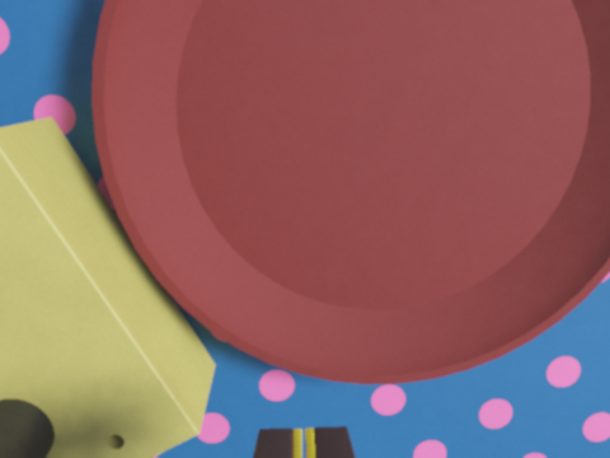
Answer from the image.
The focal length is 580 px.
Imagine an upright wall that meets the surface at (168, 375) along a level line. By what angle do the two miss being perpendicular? 89 degrees
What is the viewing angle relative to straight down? 16 degrees
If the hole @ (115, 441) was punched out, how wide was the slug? 0.2 inches
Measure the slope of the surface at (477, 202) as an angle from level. 0 degrees
